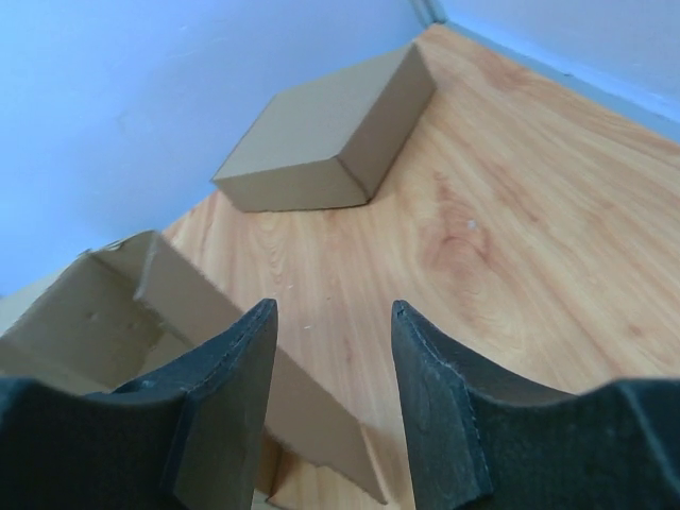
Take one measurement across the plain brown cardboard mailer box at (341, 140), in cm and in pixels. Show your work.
True span ≈ 29.1 cm
Endpoints: (217, 187), (423, 110)
Apparent span = sqrt((423 - 217)^2 + (187 - 110)^2) = 220 px
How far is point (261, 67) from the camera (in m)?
0.672
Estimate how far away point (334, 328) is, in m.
0.341
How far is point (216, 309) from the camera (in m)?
0.189
